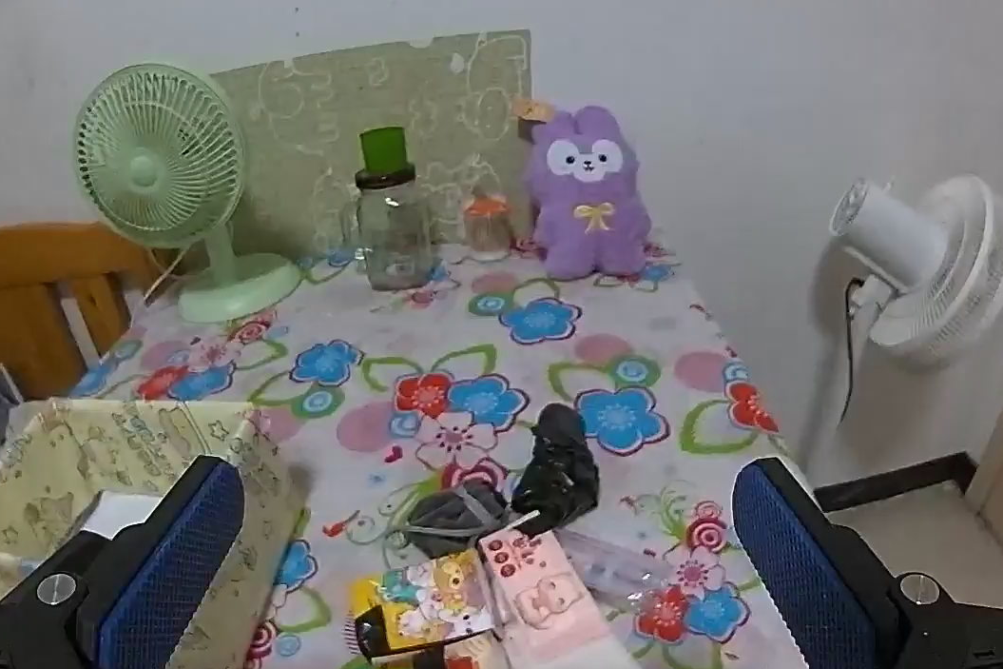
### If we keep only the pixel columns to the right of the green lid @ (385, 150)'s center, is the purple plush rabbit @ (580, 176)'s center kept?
yes

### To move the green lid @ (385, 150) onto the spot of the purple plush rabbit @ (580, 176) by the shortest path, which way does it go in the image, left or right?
right

